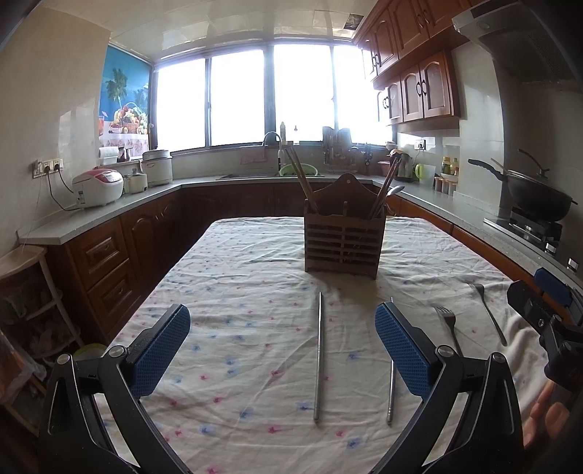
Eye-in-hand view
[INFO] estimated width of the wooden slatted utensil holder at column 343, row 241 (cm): 14.3
